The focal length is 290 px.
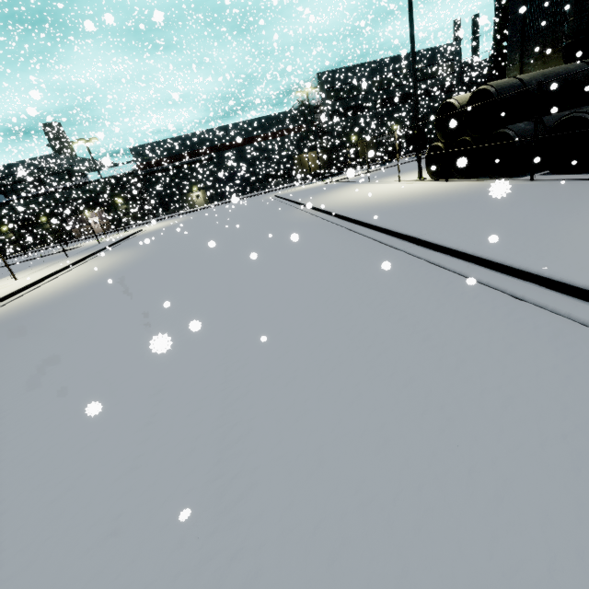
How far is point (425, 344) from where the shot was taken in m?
3.87

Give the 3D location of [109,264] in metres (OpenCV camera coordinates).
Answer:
(-10.37, -1.67, 16.47)

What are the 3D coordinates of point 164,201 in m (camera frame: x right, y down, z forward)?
(-21.90, -15.71, 49.53)

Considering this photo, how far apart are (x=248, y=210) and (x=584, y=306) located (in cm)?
2589

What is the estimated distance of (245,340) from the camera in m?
5.04

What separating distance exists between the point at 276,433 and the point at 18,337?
29.6 feet

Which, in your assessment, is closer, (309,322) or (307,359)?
(307,359)

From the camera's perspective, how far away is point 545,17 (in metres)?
15.9

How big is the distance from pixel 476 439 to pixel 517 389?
80 cm

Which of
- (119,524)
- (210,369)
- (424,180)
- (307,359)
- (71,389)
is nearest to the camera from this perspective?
(119,524)

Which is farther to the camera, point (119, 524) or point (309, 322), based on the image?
point (309, 322)

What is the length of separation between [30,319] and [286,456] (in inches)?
428

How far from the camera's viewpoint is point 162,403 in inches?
157

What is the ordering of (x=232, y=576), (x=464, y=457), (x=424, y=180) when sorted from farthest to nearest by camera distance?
(x=424, y=180) > (x=464, y=457) > (x=232, y=576)

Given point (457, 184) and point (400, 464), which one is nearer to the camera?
point (400, 464)

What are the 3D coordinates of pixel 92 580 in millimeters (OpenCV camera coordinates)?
(-1535, 2172, 2238)

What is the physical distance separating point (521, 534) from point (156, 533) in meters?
2.71

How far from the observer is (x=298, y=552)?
211 centimetres

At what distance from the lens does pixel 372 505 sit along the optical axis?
227 centimetres

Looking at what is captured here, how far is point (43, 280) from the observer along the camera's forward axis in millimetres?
15969

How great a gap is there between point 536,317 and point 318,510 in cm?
365

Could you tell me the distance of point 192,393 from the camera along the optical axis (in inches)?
159

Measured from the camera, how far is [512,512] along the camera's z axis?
203 cm
